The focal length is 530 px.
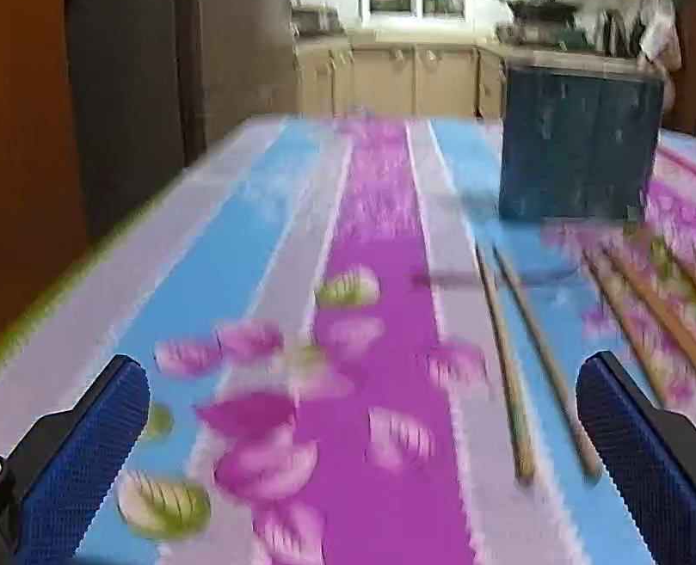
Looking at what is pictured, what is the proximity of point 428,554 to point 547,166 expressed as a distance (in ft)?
1.116

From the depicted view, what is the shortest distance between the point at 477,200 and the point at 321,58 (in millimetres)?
1903

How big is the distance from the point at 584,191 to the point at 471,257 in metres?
0.129

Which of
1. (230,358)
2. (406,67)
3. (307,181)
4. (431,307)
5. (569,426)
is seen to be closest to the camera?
(569,426)

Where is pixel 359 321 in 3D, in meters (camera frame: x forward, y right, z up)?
(0.322, 0.007, -0.024)

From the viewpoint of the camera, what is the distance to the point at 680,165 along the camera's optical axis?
0.617 metres

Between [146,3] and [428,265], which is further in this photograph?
[146,3]

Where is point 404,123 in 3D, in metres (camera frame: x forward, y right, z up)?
(0.826, 0.092, 0.255)

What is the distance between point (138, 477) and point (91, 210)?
1031mm

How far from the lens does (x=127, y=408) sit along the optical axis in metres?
0.106

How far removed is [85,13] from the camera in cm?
89.5

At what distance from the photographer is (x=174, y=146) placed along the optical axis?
0.990 metres

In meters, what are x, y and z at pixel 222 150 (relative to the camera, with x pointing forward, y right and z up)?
(0.684, -0.170, 0.174)

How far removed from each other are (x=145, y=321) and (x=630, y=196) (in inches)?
16.04

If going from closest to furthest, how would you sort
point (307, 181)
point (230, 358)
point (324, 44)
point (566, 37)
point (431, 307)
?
point (230, 358) → point (431, 307) → point (307, 181) → point (566, 37) → point (324, 44)

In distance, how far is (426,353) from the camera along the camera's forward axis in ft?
0.956

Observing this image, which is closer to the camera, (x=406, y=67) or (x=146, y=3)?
(x=146, y=3)

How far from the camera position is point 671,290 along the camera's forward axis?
0.336m

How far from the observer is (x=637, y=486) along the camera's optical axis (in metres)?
0.083

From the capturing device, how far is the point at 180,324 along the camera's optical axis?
31.7 cm

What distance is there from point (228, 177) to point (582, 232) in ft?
1.244

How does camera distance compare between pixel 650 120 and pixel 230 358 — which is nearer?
pixel 230 358

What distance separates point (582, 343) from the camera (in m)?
0.290
